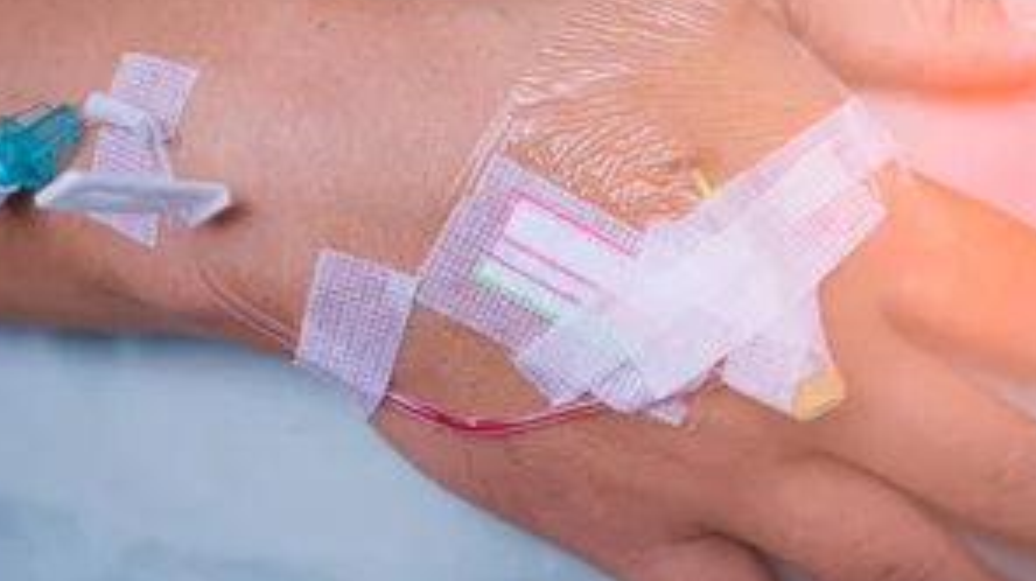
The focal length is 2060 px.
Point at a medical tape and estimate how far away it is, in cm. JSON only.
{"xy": [726, 281], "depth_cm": 37.9}
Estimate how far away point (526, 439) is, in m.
0.399
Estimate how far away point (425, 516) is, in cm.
42.0
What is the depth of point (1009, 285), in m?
0.406
